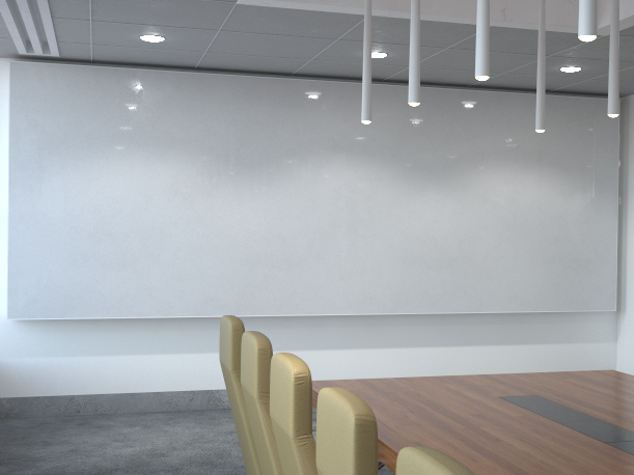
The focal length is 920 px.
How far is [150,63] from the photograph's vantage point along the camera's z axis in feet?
30.4

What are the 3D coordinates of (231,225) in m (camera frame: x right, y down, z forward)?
(-0.86, -0.12, 9.47)

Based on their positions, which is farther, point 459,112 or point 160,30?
point 459,112

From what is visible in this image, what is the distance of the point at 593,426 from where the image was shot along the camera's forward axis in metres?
4.63

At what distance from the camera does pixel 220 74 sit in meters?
9.42

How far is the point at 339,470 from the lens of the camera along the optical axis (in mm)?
2620

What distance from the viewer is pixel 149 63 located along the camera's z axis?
9.28 meters

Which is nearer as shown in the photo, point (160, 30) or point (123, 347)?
point (160, 30)

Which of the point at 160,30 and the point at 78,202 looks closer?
the point at 160,30

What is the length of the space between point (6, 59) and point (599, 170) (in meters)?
6.45

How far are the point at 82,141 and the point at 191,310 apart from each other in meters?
1.97

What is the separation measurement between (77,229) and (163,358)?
1.57 meters

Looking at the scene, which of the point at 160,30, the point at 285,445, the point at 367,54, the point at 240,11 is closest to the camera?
the point at 285,445

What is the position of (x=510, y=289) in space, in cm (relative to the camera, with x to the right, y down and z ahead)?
(216, 59, 1019)

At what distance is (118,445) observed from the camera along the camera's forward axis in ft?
26.4

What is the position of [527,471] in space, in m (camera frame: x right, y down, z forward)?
(0.87, 0.97, 3.77)

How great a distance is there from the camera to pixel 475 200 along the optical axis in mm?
10074

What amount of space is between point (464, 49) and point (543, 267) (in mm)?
3213

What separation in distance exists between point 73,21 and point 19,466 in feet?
11.5

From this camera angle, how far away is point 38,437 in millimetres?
8374

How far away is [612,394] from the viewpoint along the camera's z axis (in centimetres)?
554

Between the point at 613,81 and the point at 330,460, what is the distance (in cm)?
382

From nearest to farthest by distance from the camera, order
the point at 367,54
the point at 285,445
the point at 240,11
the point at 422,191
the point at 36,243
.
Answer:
the point at 285,445 < the point at 367,54 < the point at 240,11 < the point at 36,243 < the point at 422,191
